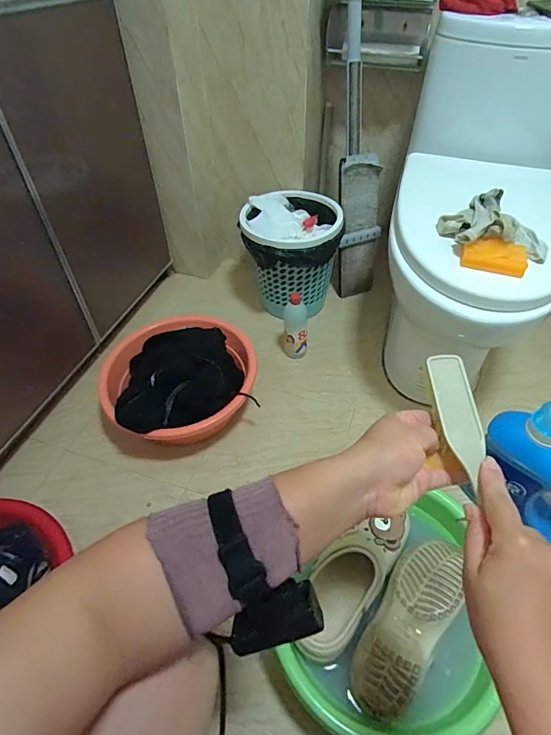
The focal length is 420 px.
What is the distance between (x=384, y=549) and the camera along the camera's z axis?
69.1cm

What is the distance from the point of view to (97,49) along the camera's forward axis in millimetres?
824

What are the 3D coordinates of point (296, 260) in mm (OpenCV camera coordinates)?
(54, -268, 1001)

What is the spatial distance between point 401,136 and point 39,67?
86.9 centimetres

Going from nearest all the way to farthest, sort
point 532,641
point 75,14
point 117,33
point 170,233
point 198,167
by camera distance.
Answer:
point 532,641, point 75,14, point 117,33, point 198,167, point 170,233

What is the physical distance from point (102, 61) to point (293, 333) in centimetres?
72.7

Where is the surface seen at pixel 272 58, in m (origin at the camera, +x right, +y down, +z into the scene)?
(-0.005, -0.713, 0.893)

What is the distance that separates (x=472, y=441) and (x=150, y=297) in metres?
1.034

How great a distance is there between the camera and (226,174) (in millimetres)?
1153

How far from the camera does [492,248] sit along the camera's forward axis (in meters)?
0.669

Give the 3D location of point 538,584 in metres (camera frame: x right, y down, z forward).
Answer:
(0.176, 0.142, 0.285)

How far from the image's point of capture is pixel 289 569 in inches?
13.20

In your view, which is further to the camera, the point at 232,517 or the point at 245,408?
the point at 245,408

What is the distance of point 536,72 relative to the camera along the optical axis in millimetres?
765

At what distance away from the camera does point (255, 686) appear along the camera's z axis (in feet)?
2.263

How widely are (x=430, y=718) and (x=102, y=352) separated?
0.999 m

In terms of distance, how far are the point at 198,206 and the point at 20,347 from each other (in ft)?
1.892

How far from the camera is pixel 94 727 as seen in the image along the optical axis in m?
0.333

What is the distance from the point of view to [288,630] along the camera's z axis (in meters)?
0.349

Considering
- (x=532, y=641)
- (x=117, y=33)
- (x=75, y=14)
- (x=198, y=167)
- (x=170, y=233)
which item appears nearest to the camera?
(x=532, y=641)

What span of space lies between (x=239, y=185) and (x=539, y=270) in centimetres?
85.3

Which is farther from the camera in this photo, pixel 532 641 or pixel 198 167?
pixel 198 167
